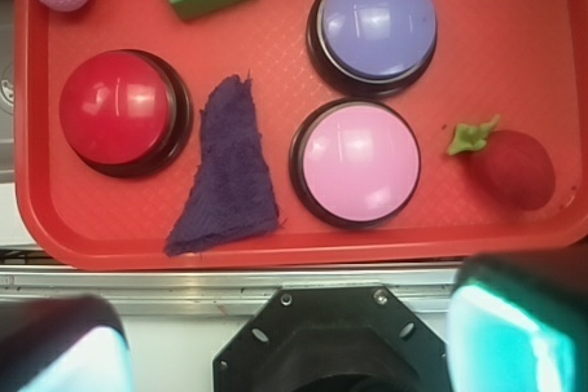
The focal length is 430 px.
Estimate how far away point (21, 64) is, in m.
0.293
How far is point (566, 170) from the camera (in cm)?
29.1
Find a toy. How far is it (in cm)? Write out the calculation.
Location: (513, 168)
Edges: (469, 125), (548, 201)
Size in the image = √((548 - 469)² + (201 - 125)²) = 110 px
Real size ≈ 6.9 cm
Depth = focal length · real size / size in the image = 430 · 6.9 / 110 = 27.0 cm
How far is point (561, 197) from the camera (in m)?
0.290
